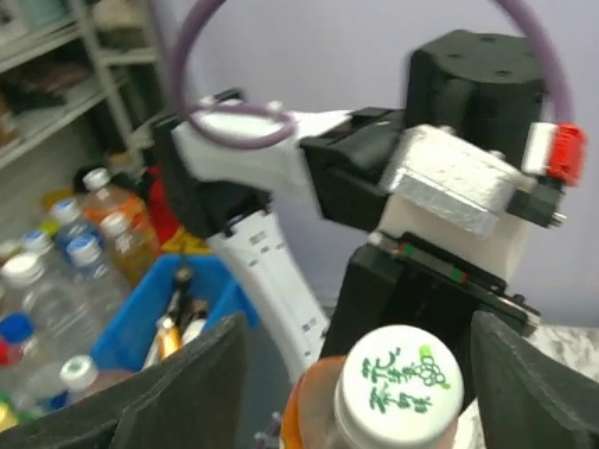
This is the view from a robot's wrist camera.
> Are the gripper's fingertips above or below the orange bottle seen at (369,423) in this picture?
above
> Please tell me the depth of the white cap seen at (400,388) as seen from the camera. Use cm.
13.6
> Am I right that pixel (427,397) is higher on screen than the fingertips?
no
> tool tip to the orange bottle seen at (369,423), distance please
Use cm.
2.9
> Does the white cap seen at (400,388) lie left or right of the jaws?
right
